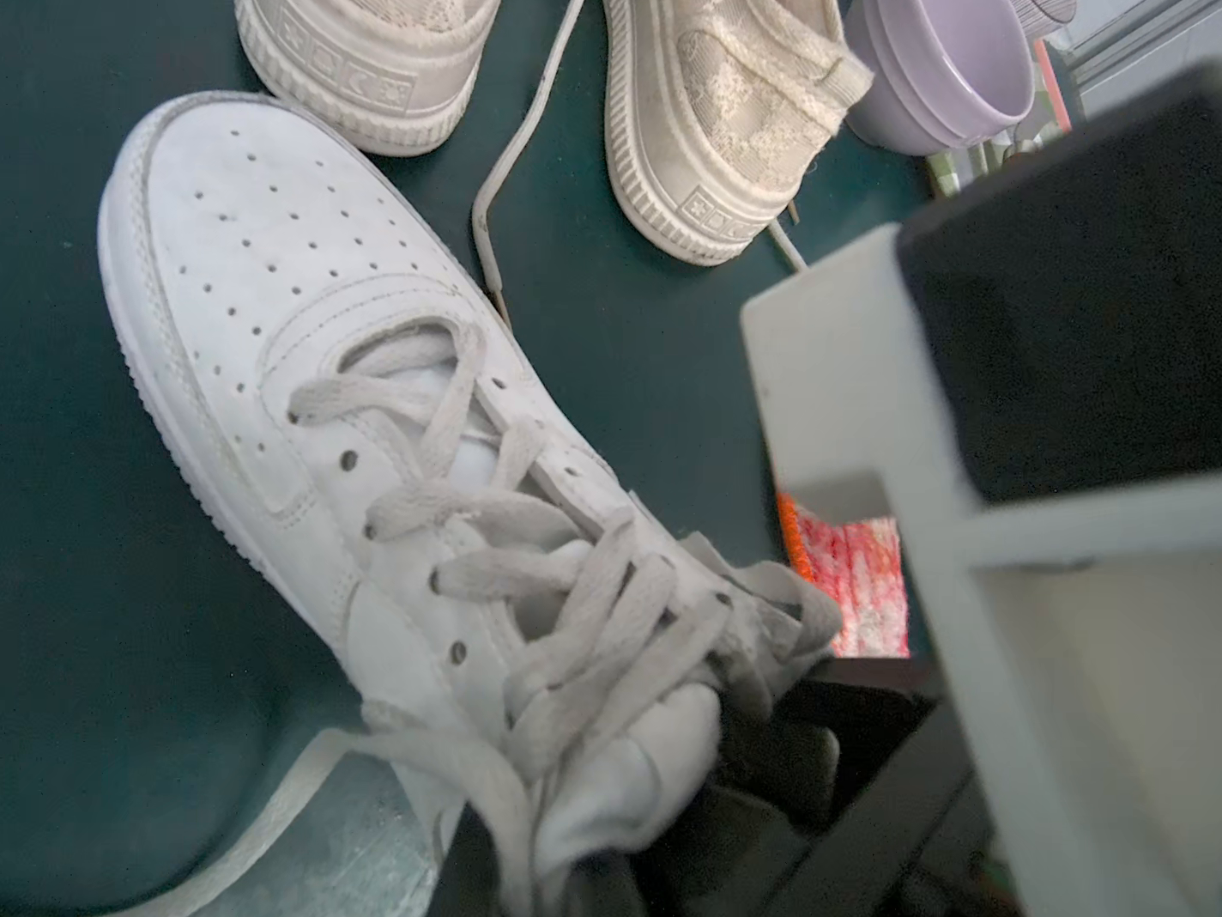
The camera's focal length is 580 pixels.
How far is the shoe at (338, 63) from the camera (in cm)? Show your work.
True size ≈ 7.0 cm
Opposite edges: (251, 63), (478, 63)
Size in pixels = 478 − 251 = 227 px
Distance from the camera = focal length × true size / size in pixels = 580 × 7.0 / 227 = 17.9 cm
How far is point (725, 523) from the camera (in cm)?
23.9
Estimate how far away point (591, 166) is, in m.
0.241
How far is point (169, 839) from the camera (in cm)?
14.1
